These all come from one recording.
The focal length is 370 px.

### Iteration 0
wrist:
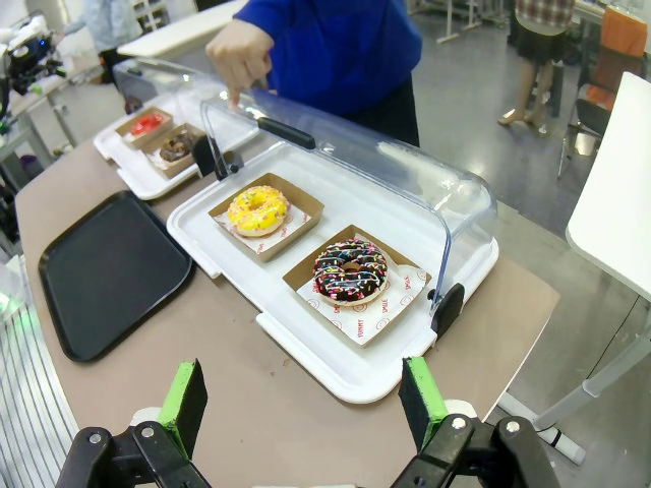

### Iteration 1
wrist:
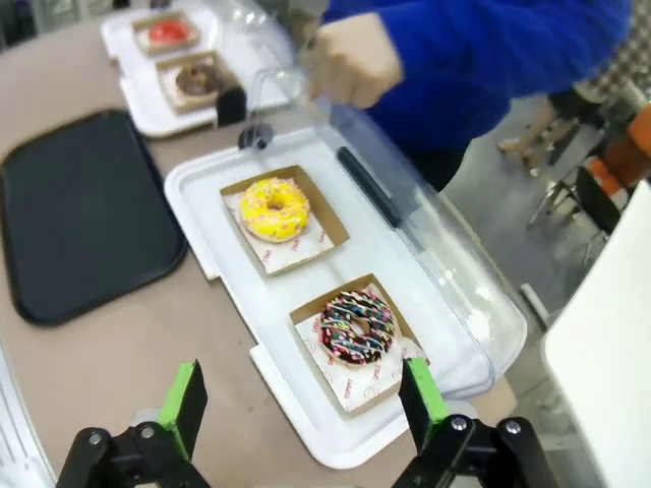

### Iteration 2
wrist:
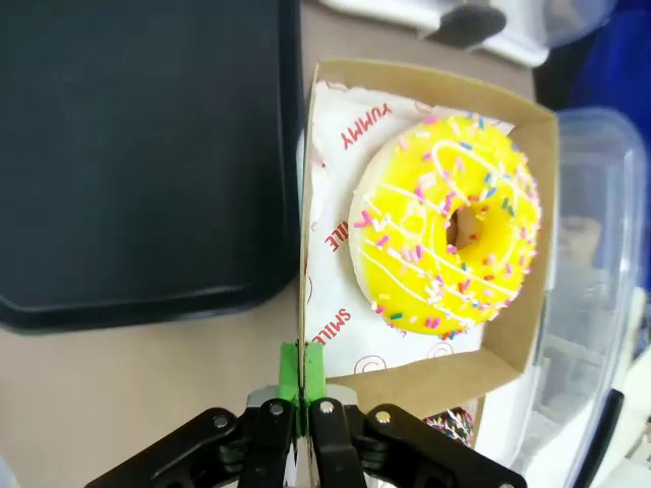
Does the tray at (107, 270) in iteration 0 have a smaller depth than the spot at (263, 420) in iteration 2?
no
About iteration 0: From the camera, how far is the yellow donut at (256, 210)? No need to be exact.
about 55 cm
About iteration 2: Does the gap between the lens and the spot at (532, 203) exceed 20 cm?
no
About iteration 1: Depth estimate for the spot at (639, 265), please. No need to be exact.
about 77 cm
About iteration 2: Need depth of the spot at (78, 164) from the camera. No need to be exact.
about 21 cm
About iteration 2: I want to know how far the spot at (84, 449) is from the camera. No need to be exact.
about 23 cm
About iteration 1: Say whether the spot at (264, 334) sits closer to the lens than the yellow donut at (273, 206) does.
yes
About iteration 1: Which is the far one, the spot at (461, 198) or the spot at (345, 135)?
the spot at (461, 198)
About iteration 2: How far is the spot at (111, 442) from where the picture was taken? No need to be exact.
about 24 cm
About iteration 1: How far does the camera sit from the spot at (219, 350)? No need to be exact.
about 41 cm
